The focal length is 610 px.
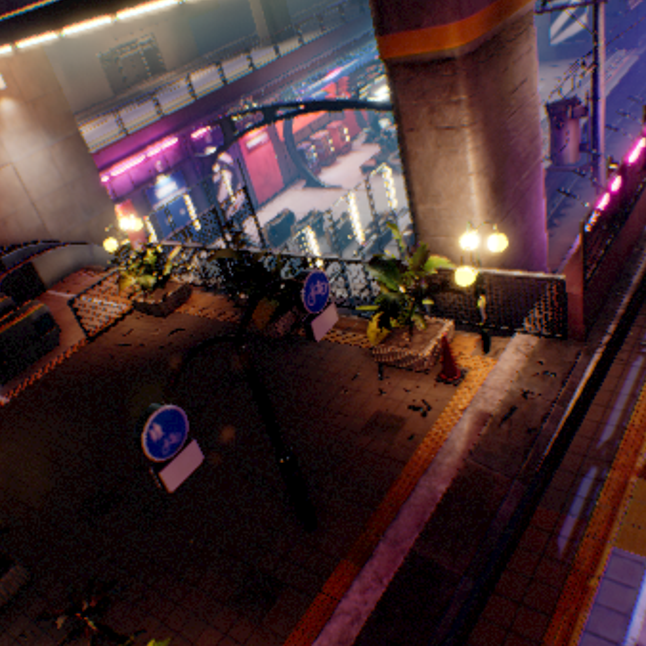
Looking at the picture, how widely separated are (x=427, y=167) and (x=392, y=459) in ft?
16.3

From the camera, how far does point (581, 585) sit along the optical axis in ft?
22.7

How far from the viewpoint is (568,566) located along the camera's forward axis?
713 cm

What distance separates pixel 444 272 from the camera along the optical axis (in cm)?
1163

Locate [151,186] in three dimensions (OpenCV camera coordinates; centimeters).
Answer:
(-863, -681, 3037)

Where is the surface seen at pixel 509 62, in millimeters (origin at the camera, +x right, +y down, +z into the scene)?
(3065, -4316, 10419)

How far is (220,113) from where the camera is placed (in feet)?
109

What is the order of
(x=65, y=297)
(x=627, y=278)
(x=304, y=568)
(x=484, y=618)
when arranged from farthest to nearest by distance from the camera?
(x=65, y=297) > (x=627, y=278) > (x=304, y=568) > (x=484, y=618)

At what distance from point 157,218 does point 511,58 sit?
23.5 meters

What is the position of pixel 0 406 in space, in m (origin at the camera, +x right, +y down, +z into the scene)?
(-6.98, 1.81, 12.83)

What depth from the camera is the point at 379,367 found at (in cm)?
1081

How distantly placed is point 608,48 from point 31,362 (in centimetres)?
4799

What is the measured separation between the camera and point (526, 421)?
9.02m

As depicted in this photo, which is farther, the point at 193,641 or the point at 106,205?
the point at 106,205

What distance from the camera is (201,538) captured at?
849cm

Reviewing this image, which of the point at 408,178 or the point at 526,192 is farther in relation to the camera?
the point at 526,192

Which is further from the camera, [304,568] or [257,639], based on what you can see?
[304,568]

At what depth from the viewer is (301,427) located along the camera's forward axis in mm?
9977

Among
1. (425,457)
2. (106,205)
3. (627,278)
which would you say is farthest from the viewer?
(106,205)

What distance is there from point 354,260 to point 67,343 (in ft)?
24.9

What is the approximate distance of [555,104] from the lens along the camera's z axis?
679 inches

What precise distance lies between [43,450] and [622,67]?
44474 mm

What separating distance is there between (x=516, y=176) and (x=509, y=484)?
19.3 ft
